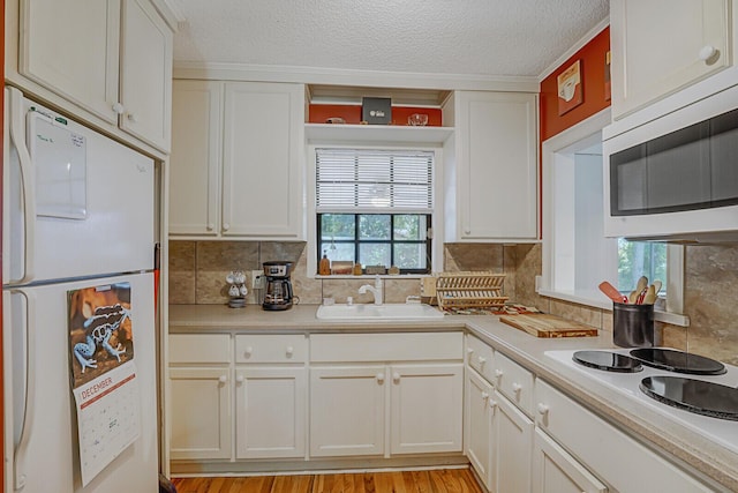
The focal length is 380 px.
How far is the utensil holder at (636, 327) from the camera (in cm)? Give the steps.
Opposite edges: (632, 304), (632, 347)
Real size ≈ 17.9 cm
Apparent size = 347 − 304 = 43 px
Distance from the camera = focal length × real size ÷ apparent size = 380 × 17.9 ÷ 43 = 158.2 cm
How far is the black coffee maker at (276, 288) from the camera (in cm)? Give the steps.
Opposite edges: (278, 260), (278, 310)
Real size ≈ 32.4 cm
Apparent size = 310 − 260 = 50 px
Distance from the camera = focal length × real size ÷ apparent size = 380 × 32.4 ÷ 50 = 246.2 cm
